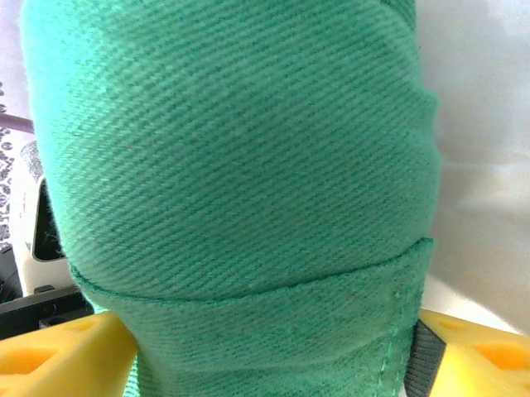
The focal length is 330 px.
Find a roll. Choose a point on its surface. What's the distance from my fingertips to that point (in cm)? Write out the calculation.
Where the fingertips would meet: pixel (267, 324), depth ≈ 9.3 cm
Roll: pixel (241, 165), depth ≈ 6.0 cm
Forward = object depth - fingertip depth = 6.0 - 9.3 = -3.3 cm
Right of the fingertips ≈ -0.5 cm
Down from the fingertips ≈ -4.2 cm
Straight-line distance = √(forward² + right² + down²) = √((-3.3)² + (-0.5)² + (-4.2)²) = 5.4 cm
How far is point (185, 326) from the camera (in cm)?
6.8
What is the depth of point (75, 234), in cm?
6.5
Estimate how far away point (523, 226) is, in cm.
8.7
